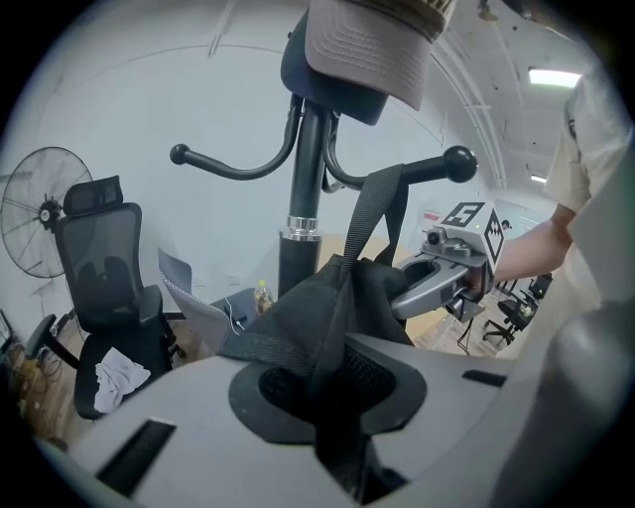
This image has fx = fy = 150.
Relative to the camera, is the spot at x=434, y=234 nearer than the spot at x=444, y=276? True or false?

false

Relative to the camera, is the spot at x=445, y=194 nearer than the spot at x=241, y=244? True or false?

false

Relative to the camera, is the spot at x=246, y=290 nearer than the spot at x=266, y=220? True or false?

true

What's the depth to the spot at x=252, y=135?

~757 mm

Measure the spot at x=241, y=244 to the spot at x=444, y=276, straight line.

~1116 mm

